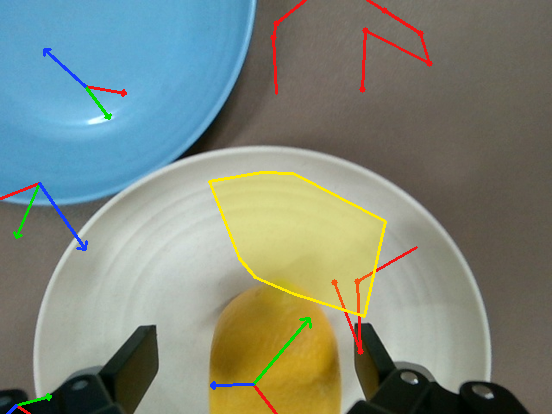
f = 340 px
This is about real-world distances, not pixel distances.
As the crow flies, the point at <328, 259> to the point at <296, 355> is 0.053 m.
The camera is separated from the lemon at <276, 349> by 0.133 m.
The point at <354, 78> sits 0.175 m from the camera.
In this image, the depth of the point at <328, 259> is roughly 0.169 m.
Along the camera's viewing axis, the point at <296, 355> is 0.133 m out.
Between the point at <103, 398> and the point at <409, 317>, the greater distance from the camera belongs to the point at <409, 317>.
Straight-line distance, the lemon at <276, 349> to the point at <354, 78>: 0.137 m.
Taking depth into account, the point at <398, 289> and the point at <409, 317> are 0.016 m apart.
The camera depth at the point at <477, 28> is 0.171 m.
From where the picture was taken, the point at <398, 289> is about 0.170 m away.
